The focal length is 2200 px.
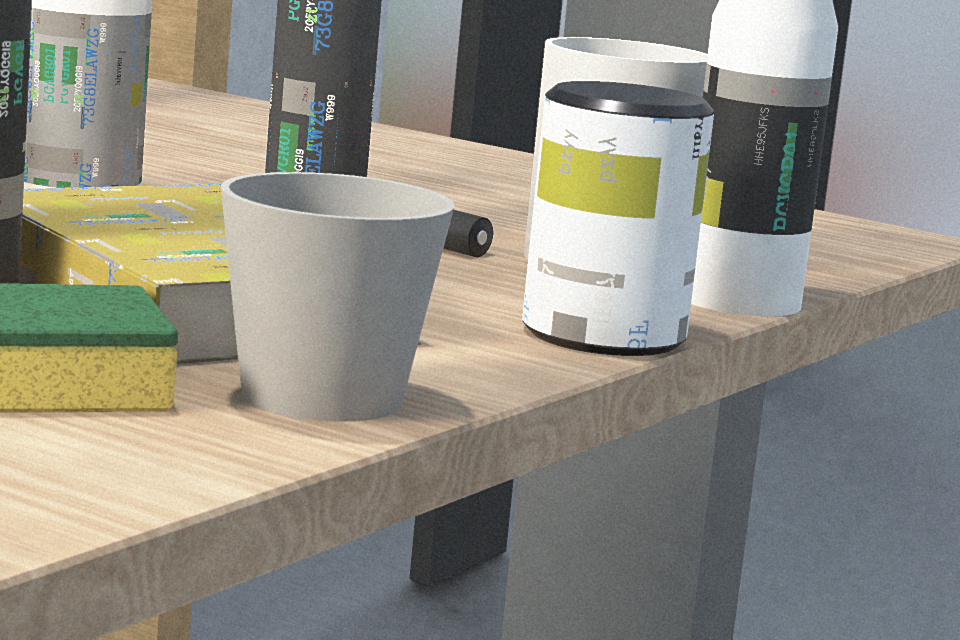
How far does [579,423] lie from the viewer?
903 millimetres

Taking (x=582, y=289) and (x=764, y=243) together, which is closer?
(x=582, y=289)

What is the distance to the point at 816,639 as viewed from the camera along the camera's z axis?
9.558 feet

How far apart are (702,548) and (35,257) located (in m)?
1.666

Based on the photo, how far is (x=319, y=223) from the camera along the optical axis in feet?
2.581

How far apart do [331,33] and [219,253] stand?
218mm

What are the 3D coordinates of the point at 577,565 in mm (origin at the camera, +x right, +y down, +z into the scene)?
(116, 293, 2628)

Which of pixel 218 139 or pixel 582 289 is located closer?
pixel 582 289

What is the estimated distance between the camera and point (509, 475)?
0.863 meters

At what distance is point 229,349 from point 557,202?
6.28 inches

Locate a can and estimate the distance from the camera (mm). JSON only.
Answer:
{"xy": [617, 217], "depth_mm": 937}

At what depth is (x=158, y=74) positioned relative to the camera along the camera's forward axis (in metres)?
2.419

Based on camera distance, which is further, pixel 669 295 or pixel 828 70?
pixel 828 70

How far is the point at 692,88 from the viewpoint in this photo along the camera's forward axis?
1.095 m

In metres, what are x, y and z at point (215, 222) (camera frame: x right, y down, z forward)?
(-0.119, -0.044, 0.988)

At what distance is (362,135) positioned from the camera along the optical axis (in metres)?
1.133

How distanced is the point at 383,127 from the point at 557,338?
0.585 meters

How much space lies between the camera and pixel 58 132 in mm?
1117
